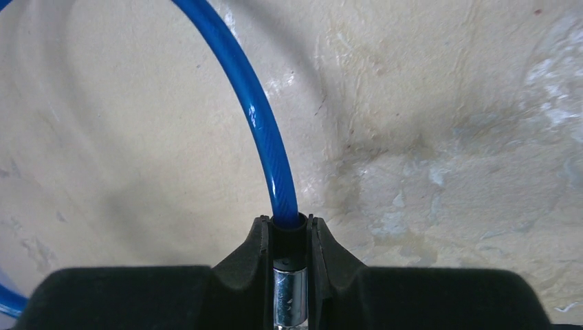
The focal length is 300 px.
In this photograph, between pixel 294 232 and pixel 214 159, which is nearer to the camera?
pixel 294 232

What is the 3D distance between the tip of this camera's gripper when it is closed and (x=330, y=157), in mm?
57

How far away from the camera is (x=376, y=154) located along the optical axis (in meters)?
0.166

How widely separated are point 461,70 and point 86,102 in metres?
0.265

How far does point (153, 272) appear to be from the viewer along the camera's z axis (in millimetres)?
33

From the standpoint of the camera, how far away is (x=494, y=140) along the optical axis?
0.140 meters

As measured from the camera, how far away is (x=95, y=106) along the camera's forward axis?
237mm

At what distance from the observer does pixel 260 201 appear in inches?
8.44

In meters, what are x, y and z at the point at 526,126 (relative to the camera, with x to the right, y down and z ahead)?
(0.103, -0.019, 0.133)

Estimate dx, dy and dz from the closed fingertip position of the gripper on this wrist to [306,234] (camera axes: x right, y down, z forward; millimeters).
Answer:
(7, -6, -13)

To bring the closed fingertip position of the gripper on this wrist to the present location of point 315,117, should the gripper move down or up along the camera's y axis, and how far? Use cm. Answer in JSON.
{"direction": "up", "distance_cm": 6.5}

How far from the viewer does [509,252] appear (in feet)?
0.533

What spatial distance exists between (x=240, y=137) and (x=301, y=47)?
71 millimetres

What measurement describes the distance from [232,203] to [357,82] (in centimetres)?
13.0

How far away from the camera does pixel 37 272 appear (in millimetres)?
469

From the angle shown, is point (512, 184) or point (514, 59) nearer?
point (514, 59)

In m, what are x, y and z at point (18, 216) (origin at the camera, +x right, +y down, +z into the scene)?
(-0.374, 0.065, 0.396)

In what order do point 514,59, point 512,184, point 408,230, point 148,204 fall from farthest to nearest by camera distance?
point 148,204, point 408,230, point 512,184, point 514,59

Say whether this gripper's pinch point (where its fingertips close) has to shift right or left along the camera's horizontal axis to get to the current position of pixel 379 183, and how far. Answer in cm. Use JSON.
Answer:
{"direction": "right", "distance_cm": 5.0}

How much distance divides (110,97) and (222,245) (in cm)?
14.6

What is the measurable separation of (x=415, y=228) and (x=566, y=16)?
11.8cm

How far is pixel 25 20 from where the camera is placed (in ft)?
0.731

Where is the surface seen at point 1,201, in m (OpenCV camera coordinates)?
(-0.393, 0.045, 0.393)

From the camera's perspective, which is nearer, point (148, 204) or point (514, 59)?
point (514, 59)

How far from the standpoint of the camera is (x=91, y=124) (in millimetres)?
249

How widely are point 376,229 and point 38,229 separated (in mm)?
443

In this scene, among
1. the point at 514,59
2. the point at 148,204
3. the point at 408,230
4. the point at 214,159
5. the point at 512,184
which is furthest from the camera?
the point at 148,204
